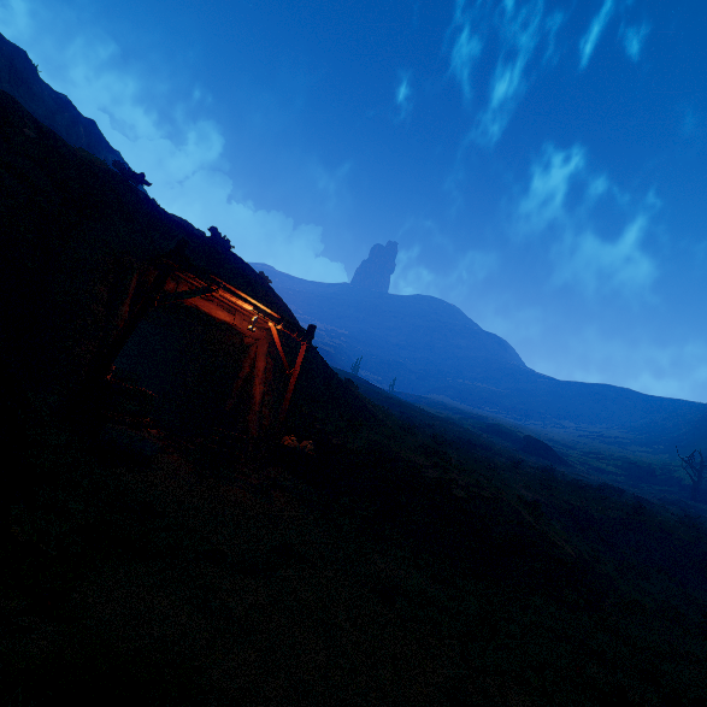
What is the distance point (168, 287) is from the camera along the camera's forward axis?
1138 cm

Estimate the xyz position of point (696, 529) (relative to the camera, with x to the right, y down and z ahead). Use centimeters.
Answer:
(2081, 1069, 2329)

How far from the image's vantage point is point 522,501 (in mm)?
14863

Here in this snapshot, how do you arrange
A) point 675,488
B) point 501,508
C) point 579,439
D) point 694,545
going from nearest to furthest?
point 501,508
point 694,545
point 675,488
point 579,439

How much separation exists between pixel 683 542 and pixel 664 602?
36.9 ft

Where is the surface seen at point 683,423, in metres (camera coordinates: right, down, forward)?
(67.94, 14.44, 79.55)

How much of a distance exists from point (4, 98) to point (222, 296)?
8722 millimetres

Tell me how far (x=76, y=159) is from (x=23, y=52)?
32.0 metres

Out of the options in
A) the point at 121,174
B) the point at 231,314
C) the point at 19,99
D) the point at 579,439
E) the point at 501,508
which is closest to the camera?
the point at 501,508

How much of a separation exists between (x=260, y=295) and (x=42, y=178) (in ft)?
25.8

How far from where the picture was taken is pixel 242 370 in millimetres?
13905

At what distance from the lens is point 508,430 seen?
6079 cm

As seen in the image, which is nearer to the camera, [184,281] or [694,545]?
[184,281]

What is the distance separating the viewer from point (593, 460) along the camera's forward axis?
59.3m

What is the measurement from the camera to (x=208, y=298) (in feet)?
41.2

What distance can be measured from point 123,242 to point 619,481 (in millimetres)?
63234

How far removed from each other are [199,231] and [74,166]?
518 centimetres

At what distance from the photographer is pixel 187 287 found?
11.8 m

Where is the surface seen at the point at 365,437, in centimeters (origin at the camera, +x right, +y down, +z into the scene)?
(40, 301, 1370)

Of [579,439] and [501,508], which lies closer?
[501,508]

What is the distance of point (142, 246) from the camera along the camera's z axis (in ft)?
36.7

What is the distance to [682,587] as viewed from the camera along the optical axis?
15787 millimetres

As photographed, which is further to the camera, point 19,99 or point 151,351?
point 19,99
